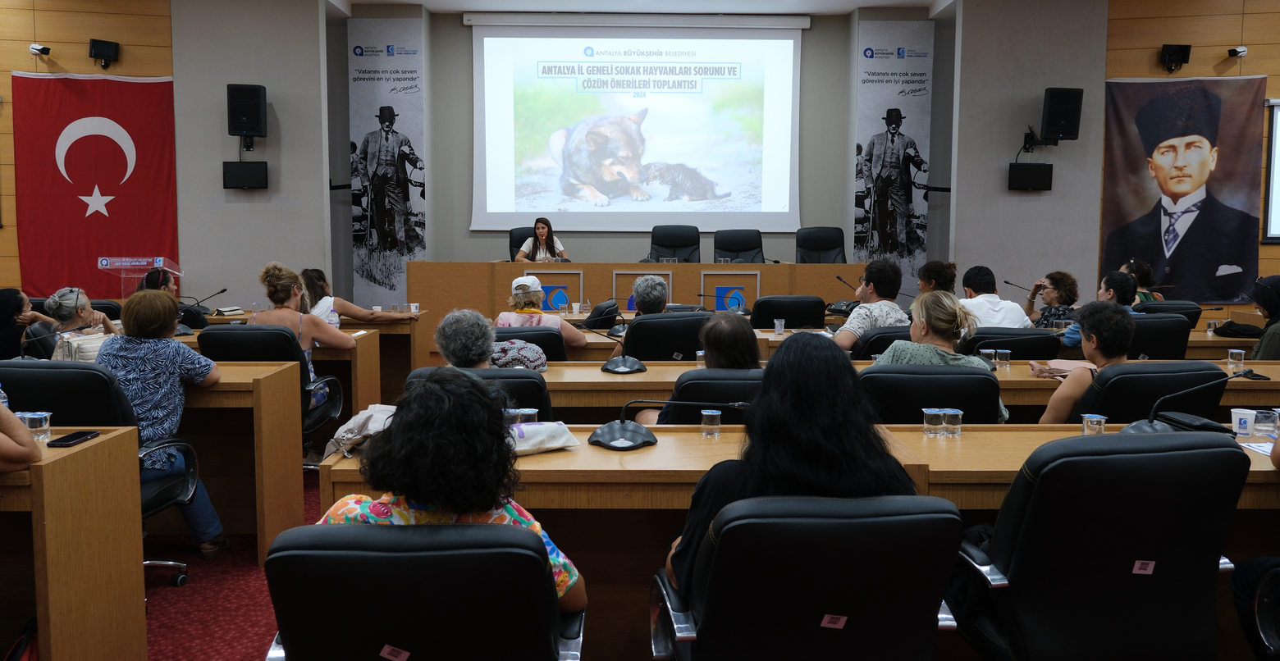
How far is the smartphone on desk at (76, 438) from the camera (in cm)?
205.1
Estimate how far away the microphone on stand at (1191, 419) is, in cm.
200.6
